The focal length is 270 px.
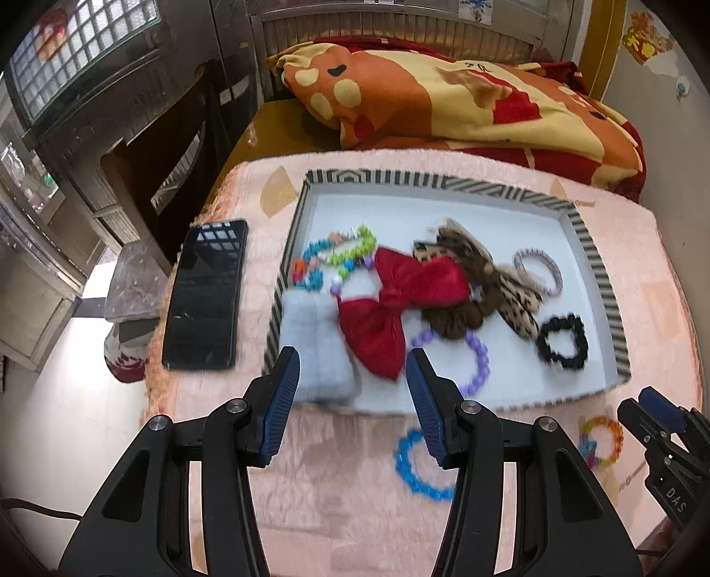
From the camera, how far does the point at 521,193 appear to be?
26.0 centimetres

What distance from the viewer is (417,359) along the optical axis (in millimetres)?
108

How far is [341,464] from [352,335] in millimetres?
98

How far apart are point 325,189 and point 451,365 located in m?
0.219

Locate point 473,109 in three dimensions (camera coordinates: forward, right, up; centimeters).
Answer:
(25.9, 15.0, 22.3)

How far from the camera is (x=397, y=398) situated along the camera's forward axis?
0.634 feet

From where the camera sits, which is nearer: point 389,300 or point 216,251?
point 389,300

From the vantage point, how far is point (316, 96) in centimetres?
26.1

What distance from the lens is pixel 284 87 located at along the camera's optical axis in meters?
0.486

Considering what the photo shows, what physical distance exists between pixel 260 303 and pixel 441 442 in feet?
0.660

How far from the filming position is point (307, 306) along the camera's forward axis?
0.620 ft

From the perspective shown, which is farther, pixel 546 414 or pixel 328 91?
pixel 328 91

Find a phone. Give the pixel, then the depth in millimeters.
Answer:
[207, 294], 232 millimeters

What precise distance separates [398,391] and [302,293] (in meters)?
0.102

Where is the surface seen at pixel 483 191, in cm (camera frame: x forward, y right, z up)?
(26.8, 14.7, 11.1)

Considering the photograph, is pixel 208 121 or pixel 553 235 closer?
pixel 553 235

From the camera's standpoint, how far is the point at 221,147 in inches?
22.23

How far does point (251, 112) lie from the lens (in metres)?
0.581
